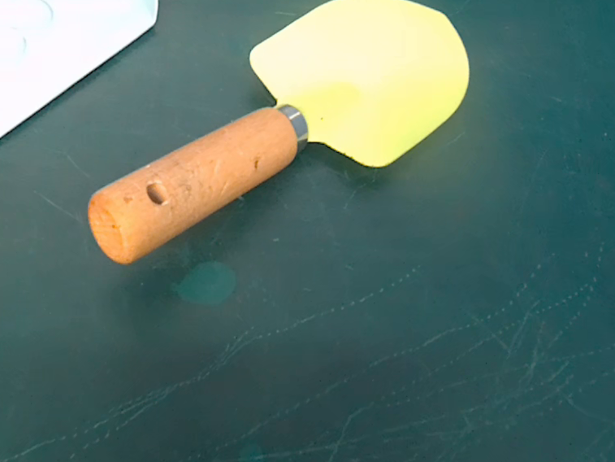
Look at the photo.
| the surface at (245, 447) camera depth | 16.8 cm |
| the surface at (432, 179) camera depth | 24.5 cm |
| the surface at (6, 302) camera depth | 17.0 cm |
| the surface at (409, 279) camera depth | 21.5 cm |
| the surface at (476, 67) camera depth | 29.3 cm |
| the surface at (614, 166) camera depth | 27.5 cm |
